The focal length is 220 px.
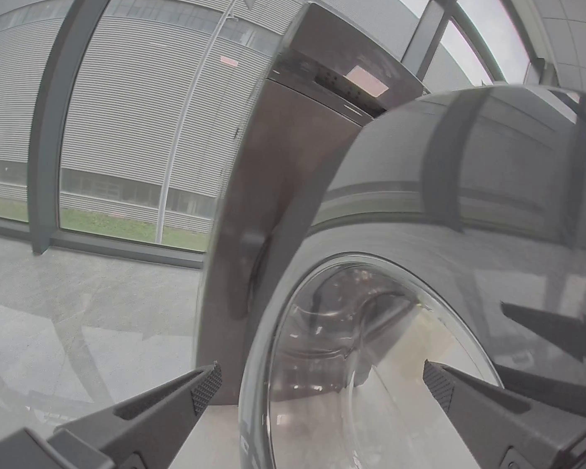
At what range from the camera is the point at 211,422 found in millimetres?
421

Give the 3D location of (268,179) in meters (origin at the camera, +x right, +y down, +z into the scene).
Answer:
(-0.031, -0.070, 0.272)

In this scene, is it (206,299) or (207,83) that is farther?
(207,83)

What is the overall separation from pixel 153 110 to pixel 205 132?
24.2cm

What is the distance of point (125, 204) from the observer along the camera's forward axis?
2.841 ft

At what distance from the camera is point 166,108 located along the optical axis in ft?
2.52

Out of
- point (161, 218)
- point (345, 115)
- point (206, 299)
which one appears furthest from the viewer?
point (161, 218)

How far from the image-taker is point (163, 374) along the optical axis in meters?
0.50

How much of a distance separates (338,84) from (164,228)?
1.00m

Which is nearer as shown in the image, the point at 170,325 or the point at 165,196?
the point at 170,325

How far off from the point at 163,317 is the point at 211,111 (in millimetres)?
825

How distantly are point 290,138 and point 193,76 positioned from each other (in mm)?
825

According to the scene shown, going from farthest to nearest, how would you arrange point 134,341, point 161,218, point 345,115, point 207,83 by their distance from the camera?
point 161,218
point 207,83
point 134,341
point 345,115

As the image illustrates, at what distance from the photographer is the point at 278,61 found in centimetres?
21.2

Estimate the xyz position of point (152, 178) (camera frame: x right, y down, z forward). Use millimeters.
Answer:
(-619, -253, 866)

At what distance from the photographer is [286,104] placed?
0.774 ft

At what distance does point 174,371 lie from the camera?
0.52 metres

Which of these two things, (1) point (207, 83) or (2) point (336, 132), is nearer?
(2) point (336, 132)

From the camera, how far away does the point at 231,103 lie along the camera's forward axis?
0.84 metres

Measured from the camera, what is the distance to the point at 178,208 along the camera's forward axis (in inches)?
37.75

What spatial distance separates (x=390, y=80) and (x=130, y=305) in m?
0.96

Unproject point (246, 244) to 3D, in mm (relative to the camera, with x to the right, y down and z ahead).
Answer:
(-65, 14, 299)

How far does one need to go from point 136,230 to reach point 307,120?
1026 millimetres
